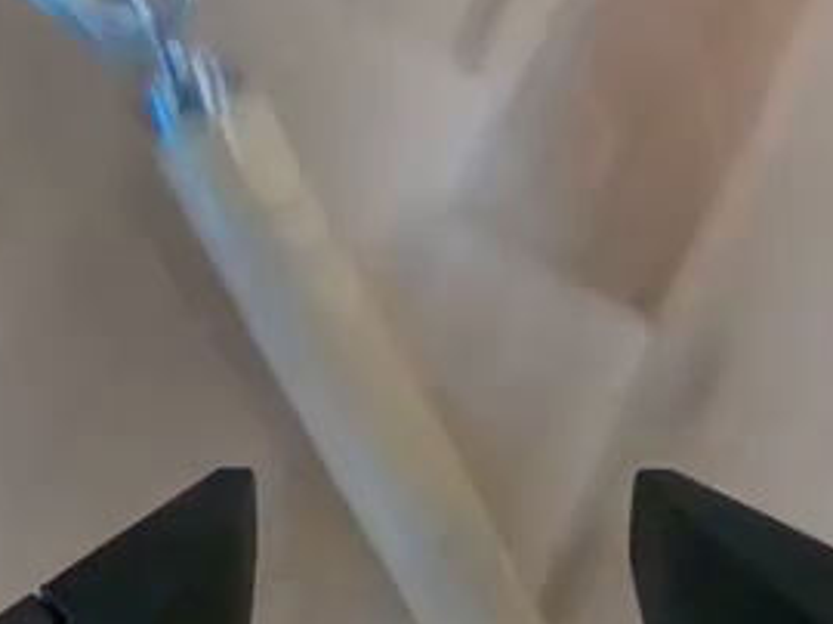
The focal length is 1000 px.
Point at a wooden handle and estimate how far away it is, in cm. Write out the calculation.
Position in the image: (337, 362)
Endpoints: (311, 439), (417, 381)
Span in the image = sqrt((417 - 311)^2 + (439 - 381)^2) = 121 px
Real span: about 1.7 cm
Depth = focal length * real span / span in the image = 1000 * 1.7 / 121 = 14.0 cm
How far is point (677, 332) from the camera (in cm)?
16.3
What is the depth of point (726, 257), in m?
0.16
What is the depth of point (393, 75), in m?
0.16
